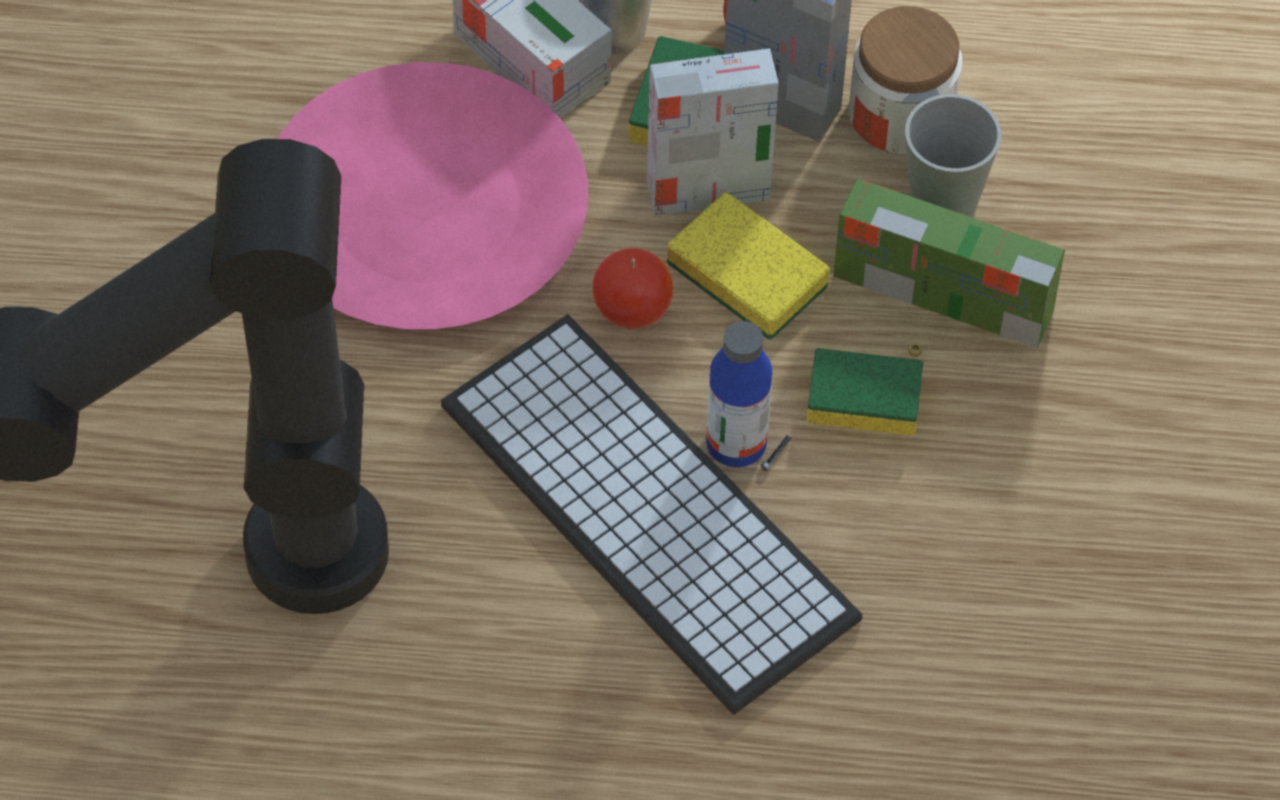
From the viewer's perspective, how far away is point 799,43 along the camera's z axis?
316.9 cm

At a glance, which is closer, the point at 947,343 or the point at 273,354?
the point at 273,354

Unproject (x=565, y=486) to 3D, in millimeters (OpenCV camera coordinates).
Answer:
(-58, 68, 3061)

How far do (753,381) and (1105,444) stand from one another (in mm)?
307

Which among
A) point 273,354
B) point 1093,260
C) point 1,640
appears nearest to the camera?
point 273,354

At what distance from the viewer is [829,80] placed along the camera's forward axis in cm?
320.3

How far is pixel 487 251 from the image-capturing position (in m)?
3.195

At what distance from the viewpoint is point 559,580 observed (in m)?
3.035

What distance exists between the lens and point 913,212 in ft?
10.231

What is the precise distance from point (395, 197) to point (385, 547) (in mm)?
350

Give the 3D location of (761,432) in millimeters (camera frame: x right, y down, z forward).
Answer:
(95, 25, 3063)

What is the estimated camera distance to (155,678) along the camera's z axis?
9.790ft

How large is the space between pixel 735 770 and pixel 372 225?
0.573 meters

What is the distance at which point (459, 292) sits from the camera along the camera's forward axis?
10.389ft

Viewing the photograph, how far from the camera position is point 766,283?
10.350 ft

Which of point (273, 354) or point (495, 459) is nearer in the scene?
point (273, 354)

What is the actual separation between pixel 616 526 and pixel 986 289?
355 mm

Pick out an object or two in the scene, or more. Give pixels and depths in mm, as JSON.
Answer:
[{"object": "cup", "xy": [951, 151], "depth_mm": 3216}, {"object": "sponge", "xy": [865, 391], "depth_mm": 3100}]
